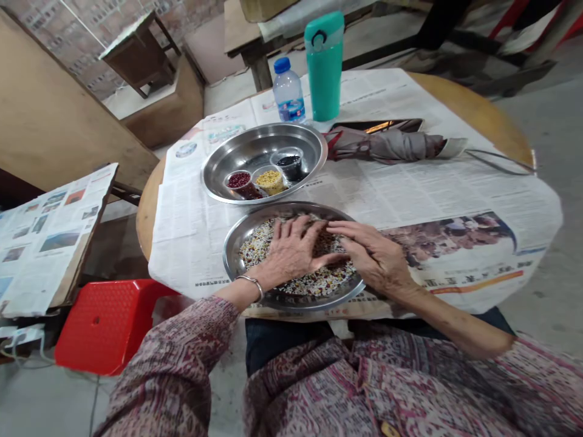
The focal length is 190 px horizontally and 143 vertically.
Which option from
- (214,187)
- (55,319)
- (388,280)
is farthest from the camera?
(55,319)

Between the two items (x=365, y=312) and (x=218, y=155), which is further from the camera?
(x=218, y=155)

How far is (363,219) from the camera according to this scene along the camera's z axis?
1.308 feet

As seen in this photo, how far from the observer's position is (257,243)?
0.388m

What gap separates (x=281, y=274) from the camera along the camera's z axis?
1.015 ft

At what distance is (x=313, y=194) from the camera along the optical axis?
1.432ft

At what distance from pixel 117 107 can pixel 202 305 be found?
8.276ft

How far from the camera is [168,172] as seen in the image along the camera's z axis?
1.888ft

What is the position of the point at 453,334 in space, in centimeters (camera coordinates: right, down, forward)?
(17.5, 17.7, 28.1)

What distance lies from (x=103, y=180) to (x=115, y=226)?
792mm

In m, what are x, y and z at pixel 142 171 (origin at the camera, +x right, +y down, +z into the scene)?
(-1.101, -0.476, 1.219)

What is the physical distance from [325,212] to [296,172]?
0.428 feet

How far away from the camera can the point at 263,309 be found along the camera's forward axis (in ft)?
1.081

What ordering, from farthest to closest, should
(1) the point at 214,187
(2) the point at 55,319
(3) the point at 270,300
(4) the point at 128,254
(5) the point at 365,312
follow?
(4) the point at 128,254, (2) the point at 55,319, (1) the point at 214,187, (3) the point at 270,300, (5) the point at 365,312

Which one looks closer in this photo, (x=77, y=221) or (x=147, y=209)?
(x=147, y=209)

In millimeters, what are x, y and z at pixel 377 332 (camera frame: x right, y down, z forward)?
(129, 244, 360)

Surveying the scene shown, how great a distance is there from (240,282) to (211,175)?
327 mm

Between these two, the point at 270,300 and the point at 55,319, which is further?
the point at 55,319

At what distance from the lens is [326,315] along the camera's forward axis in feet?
1.067

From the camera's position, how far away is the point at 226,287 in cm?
28.0

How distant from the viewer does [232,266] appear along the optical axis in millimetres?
344

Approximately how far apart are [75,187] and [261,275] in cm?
130.5

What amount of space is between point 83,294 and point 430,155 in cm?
102.6
